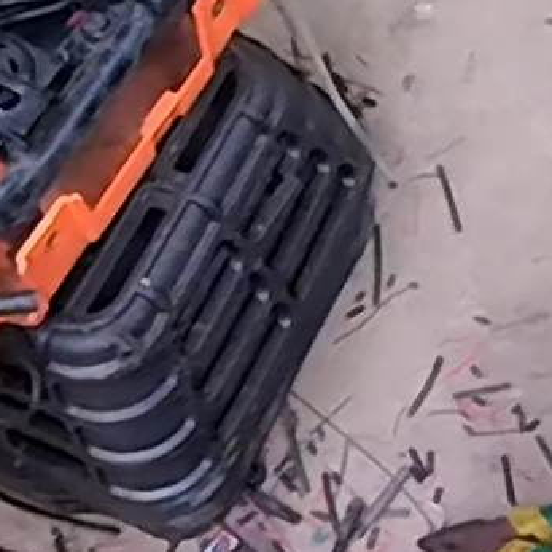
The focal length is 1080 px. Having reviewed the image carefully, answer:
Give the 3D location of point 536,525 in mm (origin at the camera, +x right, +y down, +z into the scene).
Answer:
(135, 129, 565)

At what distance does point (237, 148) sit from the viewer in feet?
1.69

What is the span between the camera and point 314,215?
0.58 meters

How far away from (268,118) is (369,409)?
21.9 cm

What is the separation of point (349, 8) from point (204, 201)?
339 mm

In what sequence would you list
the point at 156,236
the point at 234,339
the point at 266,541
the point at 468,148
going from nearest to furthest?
the point at 156,236, the point at 234,339, the point at 266,541, the point at 468,148

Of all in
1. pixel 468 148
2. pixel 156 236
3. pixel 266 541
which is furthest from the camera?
pixel 468 148

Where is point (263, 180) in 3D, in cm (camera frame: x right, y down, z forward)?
(-0.6, -4.8, 54.1)

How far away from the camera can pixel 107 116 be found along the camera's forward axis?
0.51 m

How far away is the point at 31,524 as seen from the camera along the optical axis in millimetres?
669

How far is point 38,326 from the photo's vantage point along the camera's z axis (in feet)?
1.57

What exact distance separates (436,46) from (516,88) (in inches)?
2.56

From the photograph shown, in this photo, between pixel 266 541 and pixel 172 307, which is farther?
pixel 266 541

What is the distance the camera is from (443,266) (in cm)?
70.0

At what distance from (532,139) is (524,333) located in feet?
0.45

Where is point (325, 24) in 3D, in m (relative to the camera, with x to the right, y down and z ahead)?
(0.036, -0.184, 0.787)

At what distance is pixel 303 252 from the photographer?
579 mm

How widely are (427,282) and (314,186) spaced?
149mm

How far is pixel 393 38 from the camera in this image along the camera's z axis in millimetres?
769

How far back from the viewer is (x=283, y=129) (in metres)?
0.54

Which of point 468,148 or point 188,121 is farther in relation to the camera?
point 468,148

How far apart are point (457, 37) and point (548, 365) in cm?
24.9

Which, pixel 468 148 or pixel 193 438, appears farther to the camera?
pixel 468 148
